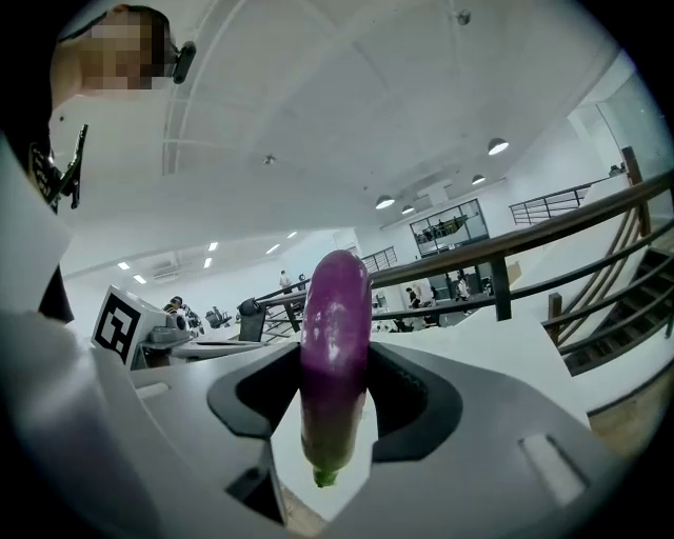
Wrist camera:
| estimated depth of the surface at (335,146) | 295 cm |
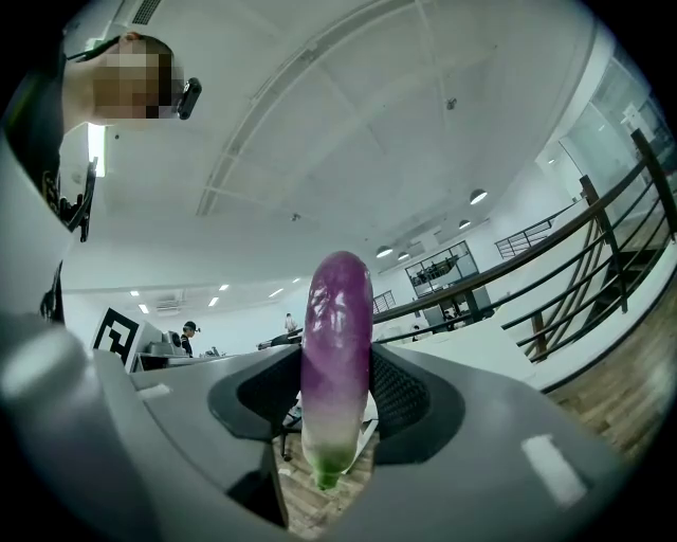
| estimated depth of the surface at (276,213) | 343 cm |
